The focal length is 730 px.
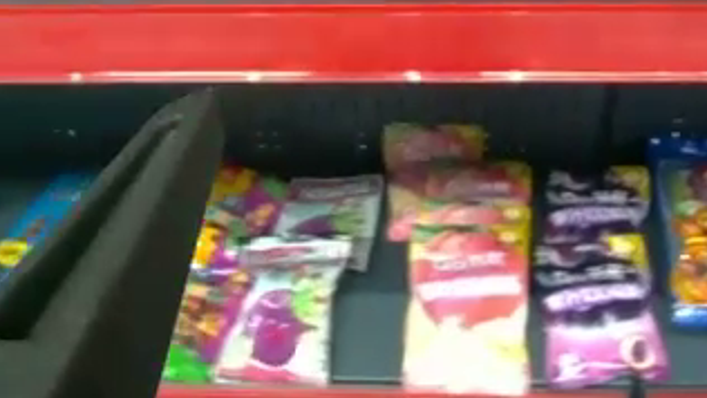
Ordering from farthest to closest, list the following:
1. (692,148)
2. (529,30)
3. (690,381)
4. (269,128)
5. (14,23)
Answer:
(269,128), (692,148), (690,381), (14,23), (529,30)

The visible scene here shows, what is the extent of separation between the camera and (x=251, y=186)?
0.828 metres

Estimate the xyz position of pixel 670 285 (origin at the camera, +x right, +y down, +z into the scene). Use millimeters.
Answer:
(302, 84, 672)

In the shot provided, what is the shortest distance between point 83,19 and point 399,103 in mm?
454

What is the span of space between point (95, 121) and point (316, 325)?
15.38 inches

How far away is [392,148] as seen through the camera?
32.41 inches

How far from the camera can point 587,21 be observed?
13.59 inches

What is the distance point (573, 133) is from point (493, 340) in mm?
262

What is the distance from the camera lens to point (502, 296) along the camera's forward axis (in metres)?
0.680

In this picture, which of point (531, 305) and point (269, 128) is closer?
point (531, 305)

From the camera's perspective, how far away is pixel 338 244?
73.2cm

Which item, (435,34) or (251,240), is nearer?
(435,34)

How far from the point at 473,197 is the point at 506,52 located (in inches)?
16.37

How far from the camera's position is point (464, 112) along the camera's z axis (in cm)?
79.8

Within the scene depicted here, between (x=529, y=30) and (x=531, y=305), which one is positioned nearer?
(x=529, y=30)

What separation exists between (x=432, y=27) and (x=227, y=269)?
45.7 centimetres

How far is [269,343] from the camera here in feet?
2.279

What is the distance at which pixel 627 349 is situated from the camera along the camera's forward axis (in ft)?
2.103

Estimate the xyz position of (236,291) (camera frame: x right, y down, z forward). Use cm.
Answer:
(-10.9, 8.9, 73.8)

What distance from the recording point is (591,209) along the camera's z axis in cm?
74.4

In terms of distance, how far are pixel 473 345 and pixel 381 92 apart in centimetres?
29.0

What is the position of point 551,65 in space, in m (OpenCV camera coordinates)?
(0.100, -0.066, 0.355)

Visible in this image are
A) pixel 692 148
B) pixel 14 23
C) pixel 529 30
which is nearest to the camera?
pixel 529 30
